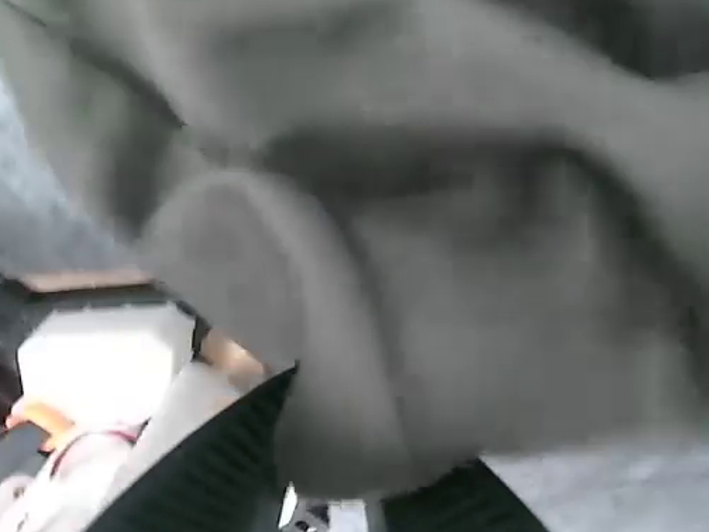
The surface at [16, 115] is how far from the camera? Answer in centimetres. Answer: 16.7 cm
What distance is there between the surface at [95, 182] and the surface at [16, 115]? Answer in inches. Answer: 1.3 in
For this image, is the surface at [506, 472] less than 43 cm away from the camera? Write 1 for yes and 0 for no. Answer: 1
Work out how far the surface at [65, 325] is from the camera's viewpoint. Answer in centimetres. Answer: 19.7 cm
